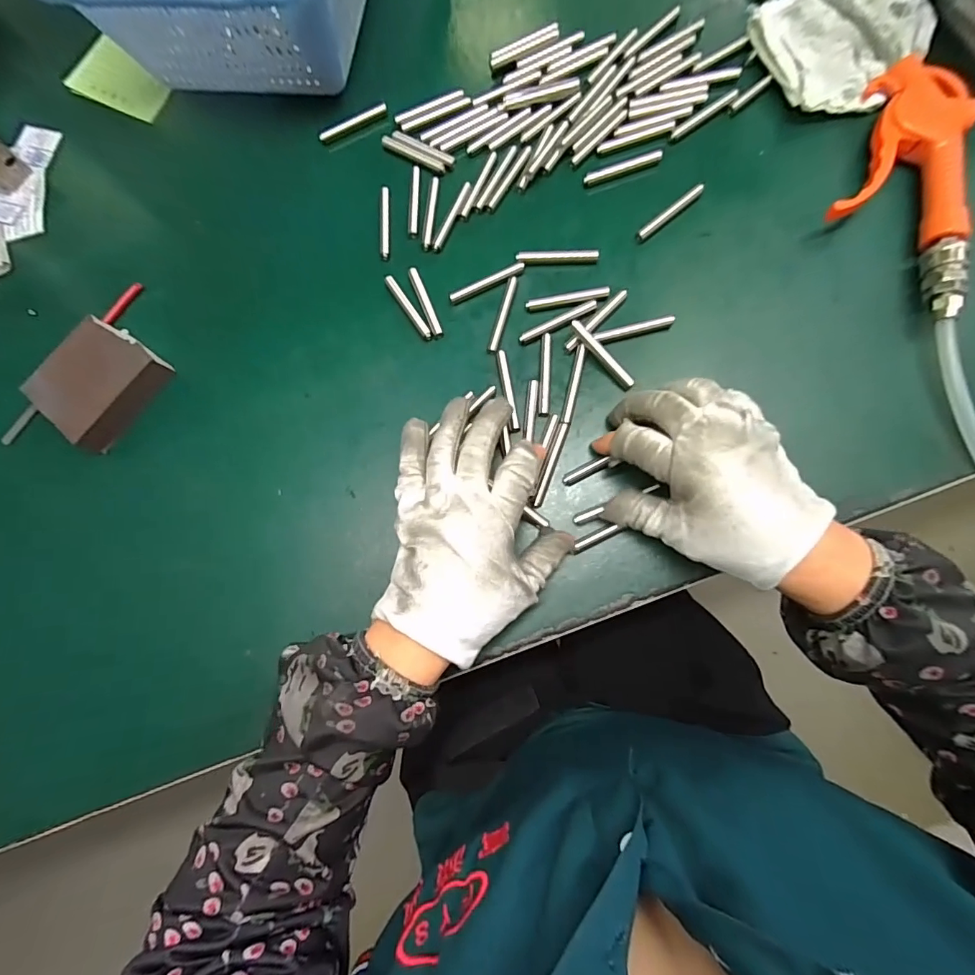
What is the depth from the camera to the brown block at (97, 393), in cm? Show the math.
Edge pixels: (135, 338), (56, 429)
Actual size parallel to the image plane ≈ 9.0 cm
Size in the image = sqrt((135 - 56)^2 + (429 - 338)^2) = 121 px
Focal length ≈ 460 px
Depth = focal length * actual size / size in the image = 460 * 9.0 / 121 = 34.2 cm
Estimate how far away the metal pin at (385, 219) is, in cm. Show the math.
Edge pixels: (384, 186), (384, 260)
Actual size parallel to the image plane ≈ 5.7 cm
Size in the image = 260 - 186 = 74 px
Depth = focal length * actual size / size in the image = 460 * 5.7 / 74 = 35.4 cm
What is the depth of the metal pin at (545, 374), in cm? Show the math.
Edge pixels: (546, 333), (543, 415)
Actual size parallel to the image plane ≈ 5.7 cm
Size in the image = sqrt((546 - 543)^2 + (415 - 333)^2) = 82 px
Depth = focal length * actual size / size in the image = 460 * 5.7 / 82 = 32.0 cm
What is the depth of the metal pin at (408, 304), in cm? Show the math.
Edge pixels: (386, 276), (430, 340)
Actual size parallel to the image plane ≈ 5.7 cm
Size in the image = sqrt((430 - 386)^2 + (340 - 276)^2) = 78 px
Depth = focal length * actual size / size in the image = 460 * 5.7 / 78 = 33.6 cm
